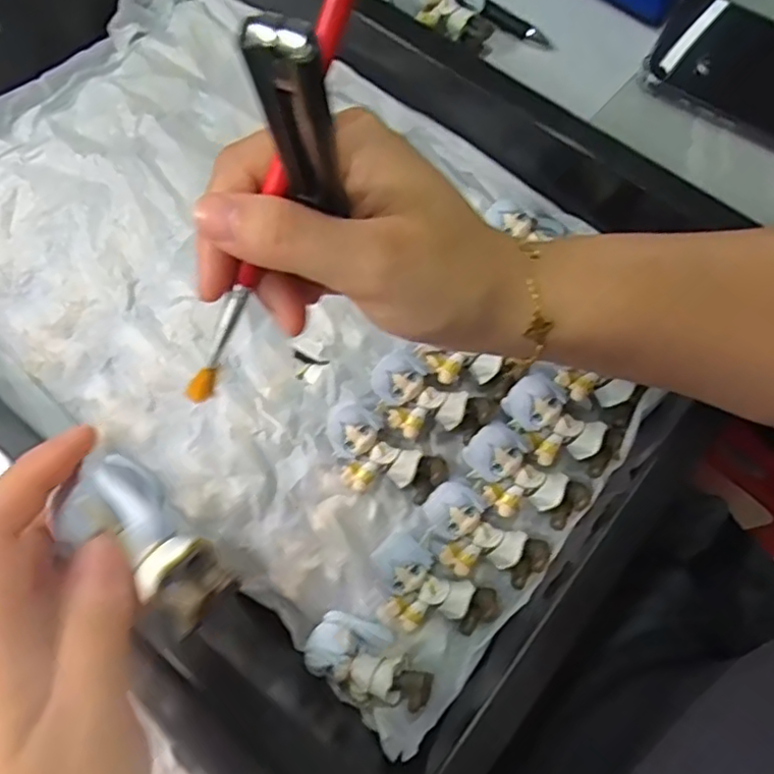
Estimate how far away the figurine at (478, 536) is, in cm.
31.3
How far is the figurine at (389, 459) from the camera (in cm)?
32.2
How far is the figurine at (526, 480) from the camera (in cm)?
31.6
